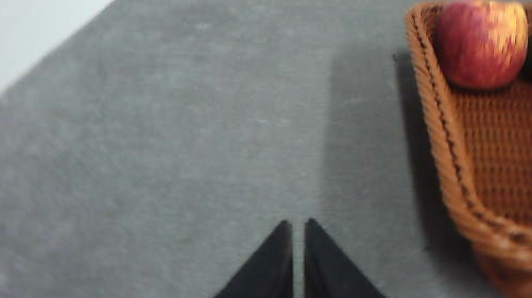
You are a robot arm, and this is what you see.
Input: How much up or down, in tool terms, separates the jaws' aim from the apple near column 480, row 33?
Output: 0.4 cm up.
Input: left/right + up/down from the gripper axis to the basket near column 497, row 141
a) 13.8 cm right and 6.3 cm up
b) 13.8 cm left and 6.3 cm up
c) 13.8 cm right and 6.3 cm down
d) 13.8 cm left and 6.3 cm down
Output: c) 13.8 cm right and 6.3 cm down
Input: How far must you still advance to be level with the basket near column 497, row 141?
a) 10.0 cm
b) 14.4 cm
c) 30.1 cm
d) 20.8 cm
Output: d) 20.8 cm
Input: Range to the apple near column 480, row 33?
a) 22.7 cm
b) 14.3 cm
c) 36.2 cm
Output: c) 36.2 cm
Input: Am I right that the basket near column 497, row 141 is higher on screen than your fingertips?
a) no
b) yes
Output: b) yes
